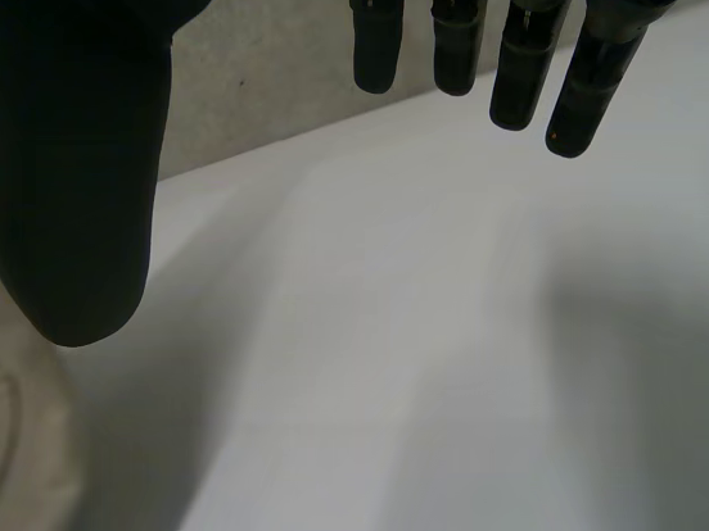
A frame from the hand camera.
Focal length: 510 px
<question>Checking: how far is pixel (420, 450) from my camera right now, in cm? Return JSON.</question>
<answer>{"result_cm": 20.3}</answer>
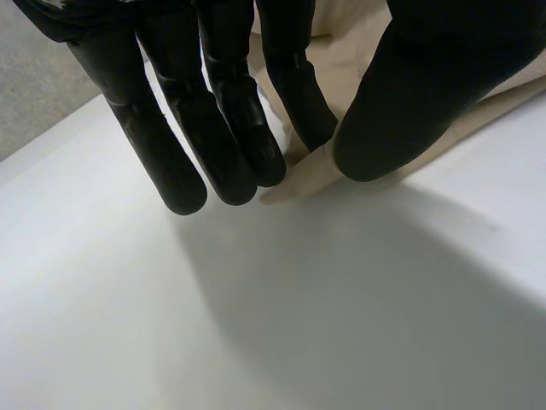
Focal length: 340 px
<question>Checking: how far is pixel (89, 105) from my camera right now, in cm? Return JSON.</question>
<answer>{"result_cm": 49.8}</answer>
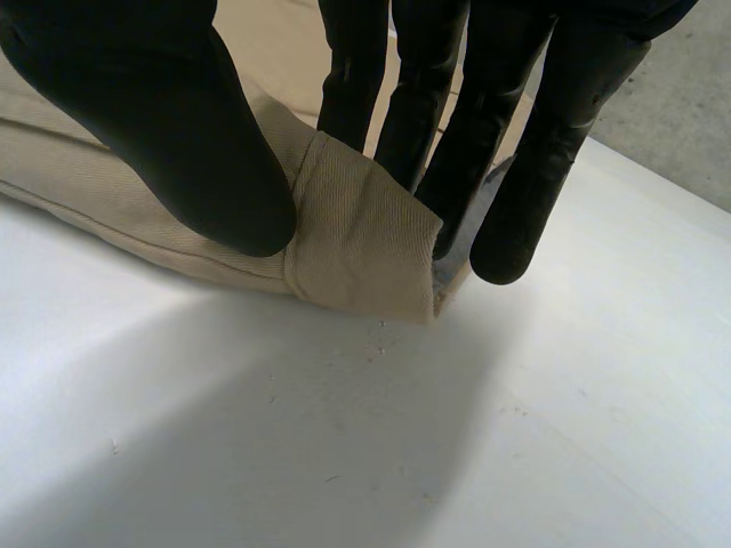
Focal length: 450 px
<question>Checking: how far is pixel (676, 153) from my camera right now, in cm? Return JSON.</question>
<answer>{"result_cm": 54.2}</answer>
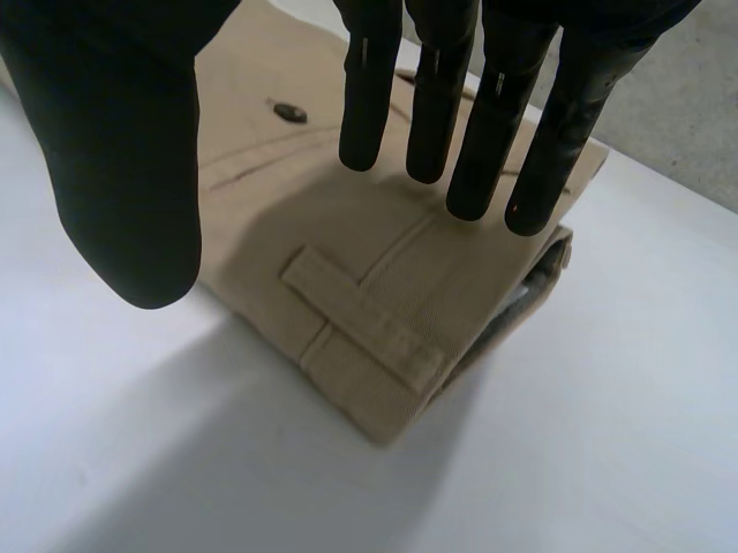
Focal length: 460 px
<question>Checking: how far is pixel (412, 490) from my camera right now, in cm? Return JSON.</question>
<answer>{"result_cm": 15.7}</answer>
